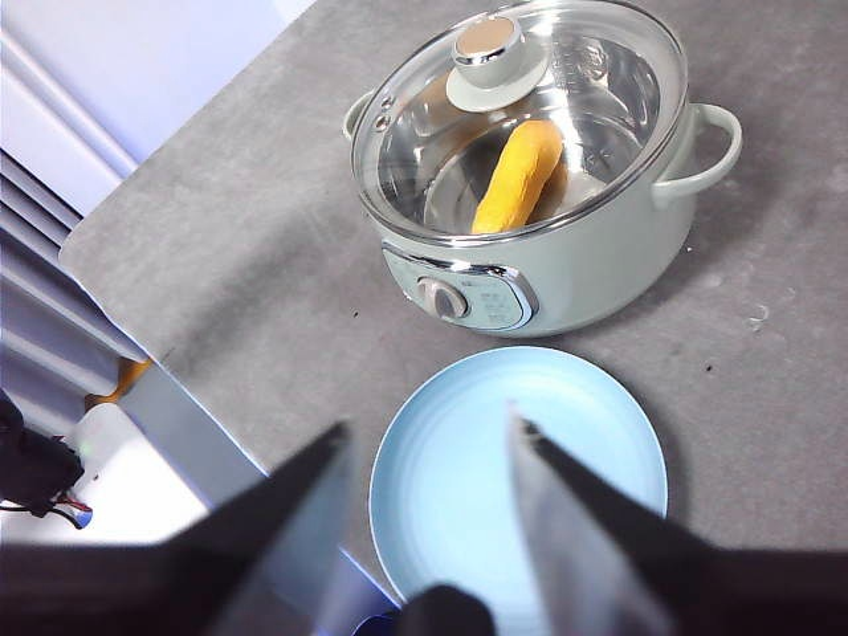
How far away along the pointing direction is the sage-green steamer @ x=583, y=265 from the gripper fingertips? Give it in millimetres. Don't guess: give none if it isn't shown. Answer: 254 millimeters
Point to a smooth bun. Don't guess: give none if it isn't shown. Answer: none
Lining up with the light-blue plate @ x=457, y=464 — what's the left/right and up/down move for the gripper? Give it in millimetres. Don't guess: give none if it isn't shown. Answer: Right by 17 millimeters; down by 187 millimeters
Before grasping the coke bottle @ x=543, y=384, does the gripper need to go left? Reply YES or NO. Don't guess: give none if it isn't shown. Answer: none
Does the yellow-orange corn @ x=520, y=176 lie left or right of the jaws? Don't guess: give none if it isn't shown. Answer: Right
